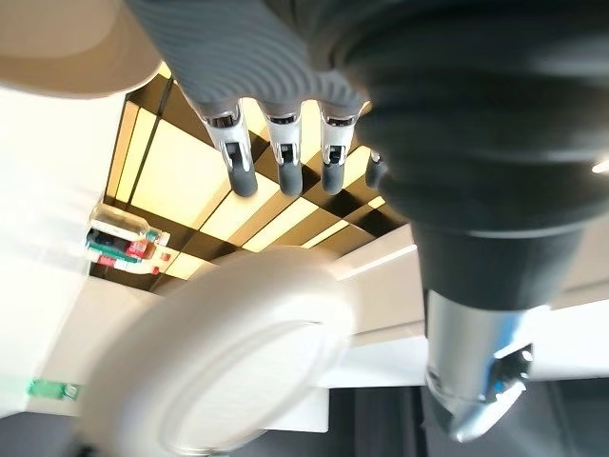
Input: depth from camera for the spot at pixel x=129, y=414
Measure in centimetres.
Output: 15.6 centimetres.
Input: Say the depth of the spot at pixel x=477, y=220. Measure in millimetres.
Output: 61 millimetres.
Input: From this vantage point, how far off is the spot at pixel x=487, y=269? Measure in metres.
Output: 0.069 metres.
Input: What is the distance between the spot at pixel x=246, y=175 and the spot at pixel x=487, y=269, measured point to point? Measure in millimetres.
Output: 122 millimetres.
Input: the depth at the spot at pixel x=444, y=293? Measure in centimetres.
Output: 8.1 centimetres.
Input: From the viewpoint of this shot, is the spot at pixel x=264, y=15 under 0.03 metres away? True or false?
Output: False.
